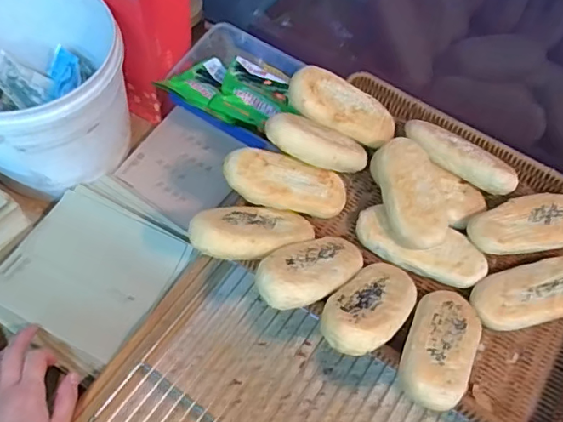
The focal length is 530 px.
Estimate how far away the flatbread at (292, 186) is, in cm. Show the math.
Opposite edges: (222, 169), (346, 196)
Real size ≈ 14.4 cm
Size in the image = √((346 − 222)² + (196 − 169)²) = 127 px
Distance = focal length × real size / size in the image = 530 × 14.4 / 127 = 60.1 cm
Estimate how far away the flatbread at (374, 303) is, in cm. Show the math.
Opposite edges: (328, 344), (409, 276)
Real size ≈ 10.6 cm
Size in the image = √((409 − 328)² + (344 − 276)²) = 106 px
Distance = focal length × real size / size in the image = 530 × 10.6 / 106 = 53.0 cm
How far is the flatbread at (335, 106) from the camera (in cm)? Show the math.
Opposite edges: (289, 79), (394, 132)
Real size ≈ 14.5 cm
Size in the image = √((394 − 289)² + (132 − 79)²) = 118 px
Distance = focal length × real size / size in the image = 530 × 14.5 / 118 = 65.1 cm
